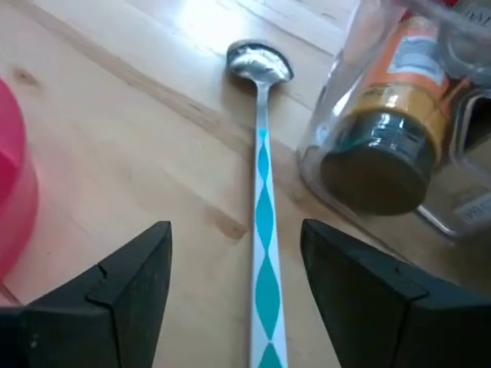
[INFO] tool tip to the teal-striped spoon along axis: 12.4 cm.
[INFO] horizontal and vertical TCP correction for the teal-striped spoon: Right by 1.6 cm, then up by 5.2 cm.
